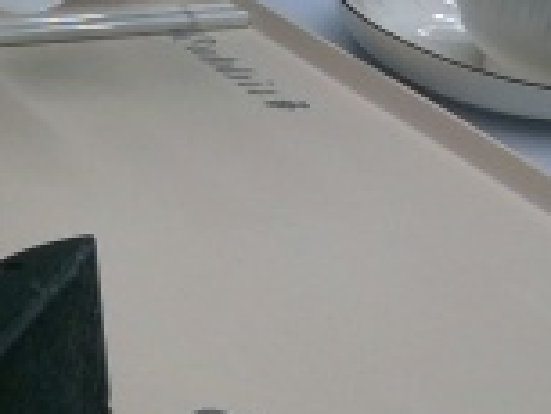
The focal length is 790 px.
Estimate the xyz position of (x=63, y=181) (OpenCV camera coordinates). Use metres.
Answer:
(-0.071, -0.008, 0.270)

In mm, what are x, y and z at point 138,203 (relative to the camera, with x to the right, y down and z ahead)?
(-45, -1, 267)

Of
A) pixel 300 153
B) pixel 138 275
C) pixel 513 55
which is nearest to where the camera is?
pixel 138 275

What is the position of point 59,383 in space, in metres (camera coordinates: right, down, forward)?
(-0.022, 0.018, 0.083)

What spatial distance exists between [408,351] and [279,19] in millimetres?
228

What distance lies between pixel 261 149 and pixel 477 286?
0.336 feet

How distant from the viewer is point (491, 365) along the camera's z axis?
224mm

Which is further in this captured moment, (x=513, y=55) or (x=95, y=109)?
(x=513, y=55)

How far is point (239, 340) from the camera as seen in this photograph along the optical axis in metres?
0.219

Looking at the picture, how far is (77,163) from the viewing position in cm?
28.0

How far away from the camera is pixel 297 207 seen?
0.918 ft

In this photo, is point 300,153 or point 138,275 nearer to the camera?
point 138,275

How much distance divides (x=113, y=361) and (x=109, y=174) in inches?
3.55

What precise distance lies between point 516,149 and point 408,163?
6.7cm

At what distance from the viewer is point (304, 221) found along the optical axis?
272 mm

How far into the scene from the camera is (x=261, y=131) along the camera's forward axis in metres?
0.321

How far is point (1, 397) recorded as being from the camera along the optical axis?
7.0cm

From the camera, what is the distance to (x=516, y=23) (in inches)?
13.71

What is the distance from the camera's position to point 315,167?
30.4cm

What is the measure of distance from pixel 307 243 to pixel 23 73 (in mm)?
148

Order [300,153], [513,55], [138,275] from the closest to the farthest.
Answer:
[138,275], [300,153], [513,55]

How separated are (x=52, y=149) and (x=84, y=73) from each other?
0.208 feet

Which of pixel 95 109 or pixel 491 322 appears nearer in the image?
pixel 491 322
